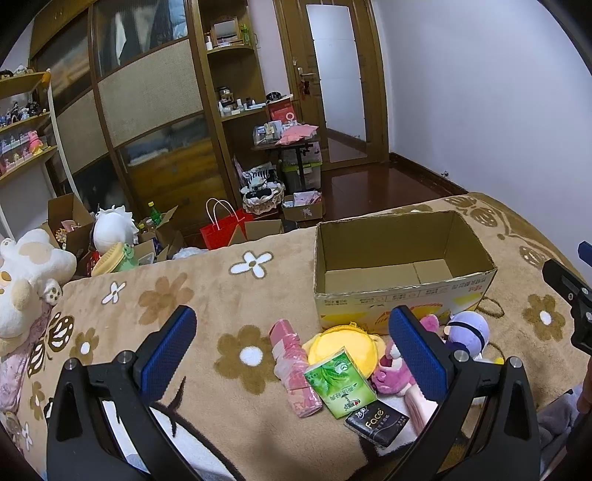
Less than 17 cm from the camera: is that where the pink roll seen at (292,366) is?
=> No.
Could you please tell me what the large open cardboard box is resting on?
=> The large open cardboard box is resting on a beige blanket with a flower pattern.
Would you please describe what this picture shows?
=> A robot or hand-held gripper with blue pads is over a flowered beige blanket holding an open cardboard box, plush toys and small packets, in a room with shelves, a wardrobe and a door.
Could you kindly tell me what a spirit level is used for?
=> A spirit level is used to check whether a surface is perfectly horizontal or vertical.
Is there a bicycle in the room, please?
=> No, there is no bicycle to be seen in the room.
Quick sanity check: the empty open cardboard box seen at (403,296) more than 36 cm out from the camera?
=> No.
